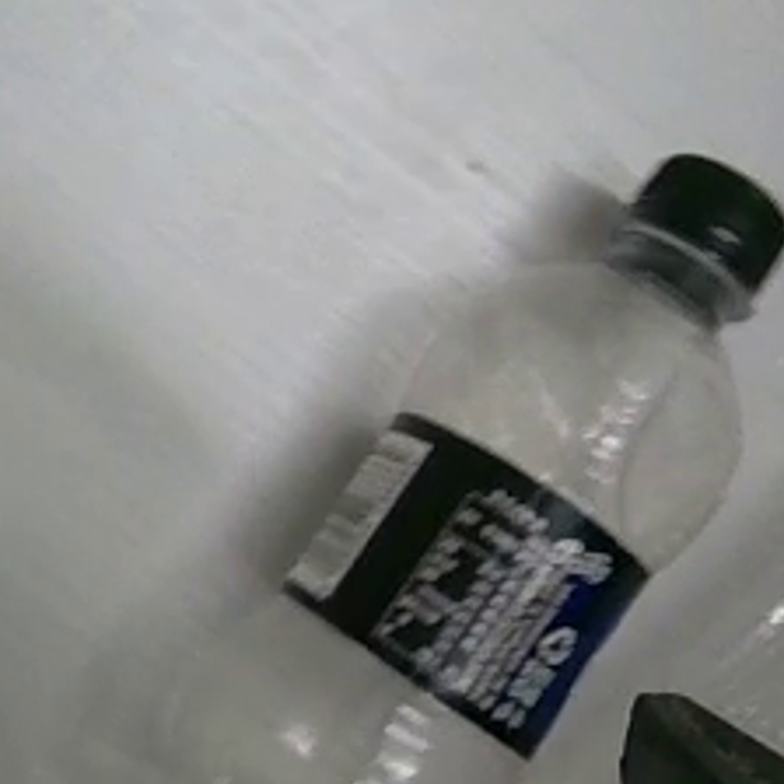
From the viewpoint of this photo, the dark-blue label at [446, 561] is 233 millimeters away.
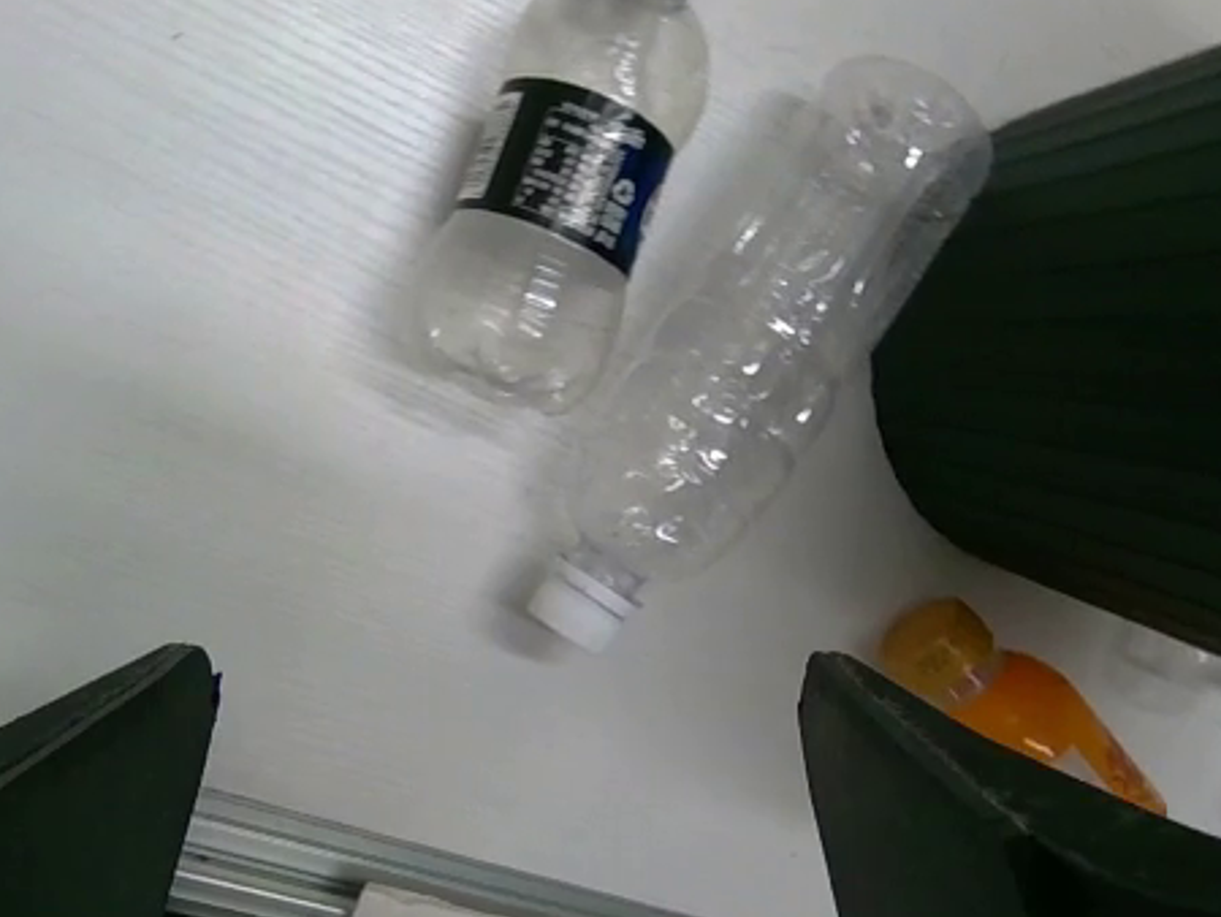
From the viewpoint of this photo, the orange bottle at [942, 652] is 398 millimeters away.
